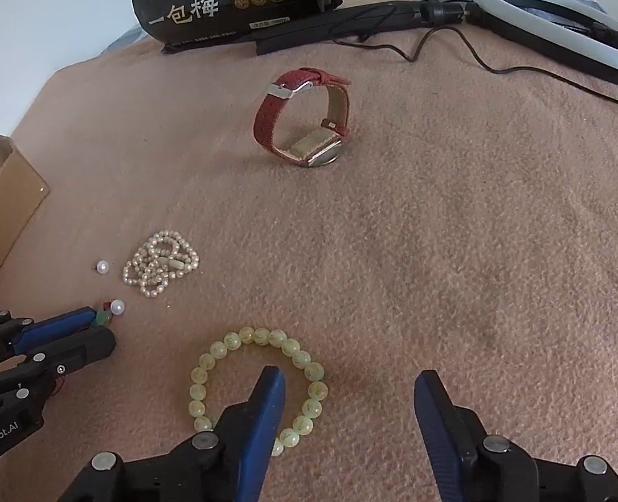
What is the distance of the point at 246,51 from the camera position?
31.8 centimetres

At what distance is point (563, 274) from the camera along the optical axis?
5.28 inches

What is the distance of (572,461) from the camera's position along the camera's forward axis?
9.2 centimetres

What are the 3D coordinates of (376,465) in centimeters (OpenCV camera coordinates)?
(2.4, 8.1, 11.4)

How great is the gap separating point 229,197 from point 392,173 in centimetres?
9.5

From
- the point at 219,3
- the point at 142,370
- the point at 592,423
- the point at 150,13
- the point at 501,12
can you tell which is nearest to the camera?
the point at 592,423

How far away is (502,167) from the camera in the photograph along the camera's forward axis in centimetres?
17.5

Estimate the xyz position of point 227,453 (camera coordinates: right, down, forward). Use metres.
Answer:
(-0.020, 0.046, 0.070)

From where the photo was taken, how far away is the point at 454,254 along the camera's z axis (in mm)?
153

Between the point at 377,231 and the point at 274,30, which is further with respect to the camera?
the point at 274,30

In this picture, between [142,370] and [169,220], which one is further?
[169,220]

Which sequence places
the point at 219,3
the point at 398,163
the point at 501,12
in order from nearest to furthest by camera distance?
the point at 398,163, the point at 501,12, the point at 219,3

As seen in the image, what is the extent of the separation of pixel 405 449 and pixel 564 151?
19.8cm

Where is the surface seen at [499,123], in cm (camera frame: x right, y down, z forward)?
(12.1, -8.7, 19.4)

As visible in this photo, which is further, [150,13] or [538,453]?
[150,13]

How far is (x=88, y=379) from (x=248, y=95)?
0.770ft

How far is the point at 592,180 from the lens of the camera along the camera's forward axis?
15.7 cm

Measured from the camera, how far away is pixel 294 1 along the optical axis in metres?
0.277

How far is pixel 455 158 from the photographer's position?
18.4 cm

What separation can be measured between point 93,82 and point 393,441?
1.880ft

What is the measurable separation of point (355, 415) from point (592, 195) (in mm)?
178

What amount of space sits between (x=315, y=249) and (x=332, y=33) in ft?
0.779

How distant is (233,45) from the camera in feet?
1.101
